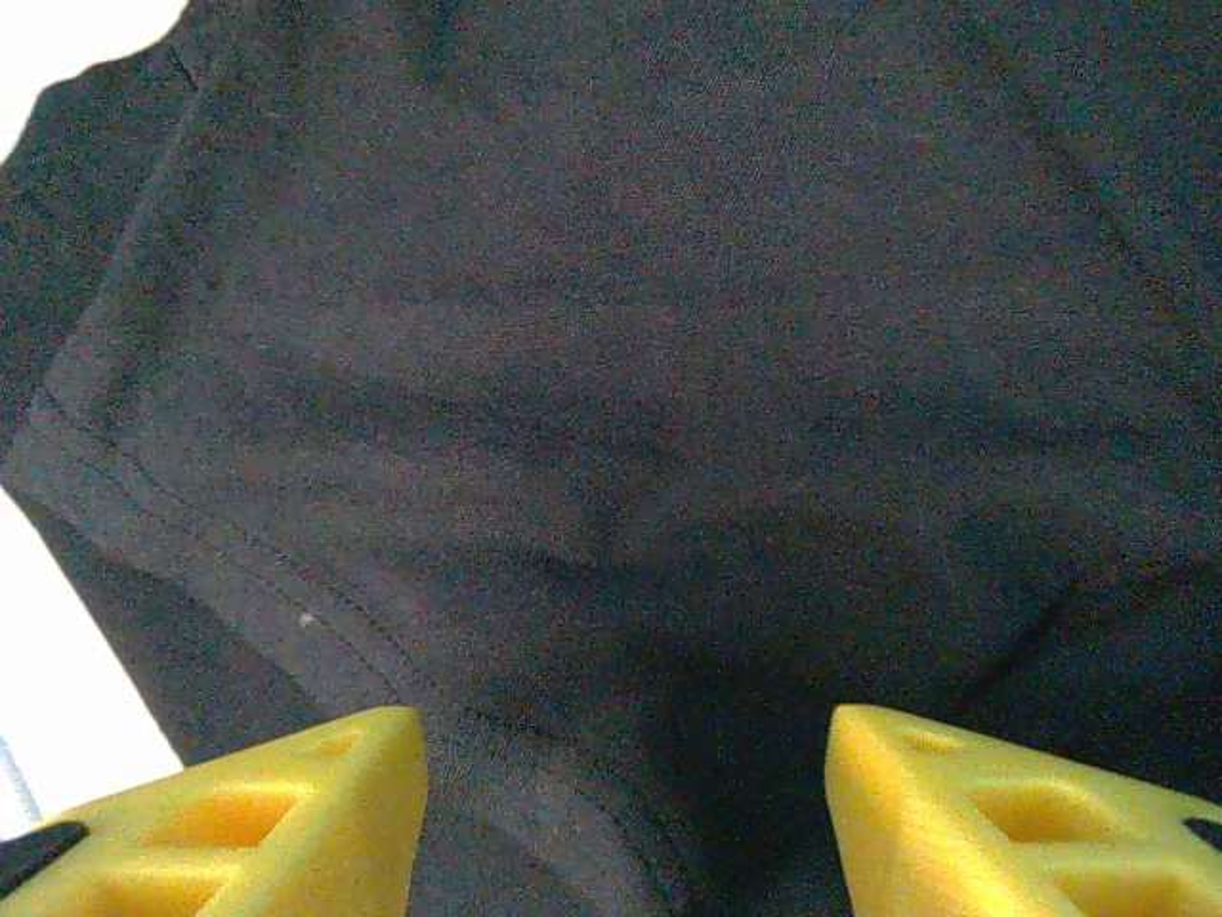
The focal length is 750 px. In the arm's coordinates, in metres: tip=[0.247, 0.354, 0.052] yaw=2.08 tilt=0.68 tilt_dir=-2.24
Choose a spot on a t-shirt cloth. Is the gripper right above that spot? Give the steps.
T-shirt cloth: pixel (617, 386)
Going straight down, the gripper lands at: (683, 705)
Error right in the picture ≈ -0.011 m
Error up in the picture ≈ 0.056 m
Picture right, in the arm's axes = (cos(yaw), sin(yaw)) = (cos(2.08), sin(2.08)) = (-0.487, 0.873)
Picture up, in the arm's axes = (-sin(yaw), cos(yaw)) = (-0.873, -0.487)
Move = error right × picture right + error up × picture up = -0.011 × (-0.487, 0.873) + 0.056 × (-0.873, -0.487) = (-0.044, -0.037) m
Target = tip + move = (0.247, 0.354) + (-0.044, -0.037) = (0.203, 0.317) m
Distance to move = √((-0.044)² + (-0.037)²) = 0.057 m
Lined up (within 0.02 m)? 0.057 ≥ 0.02, so no
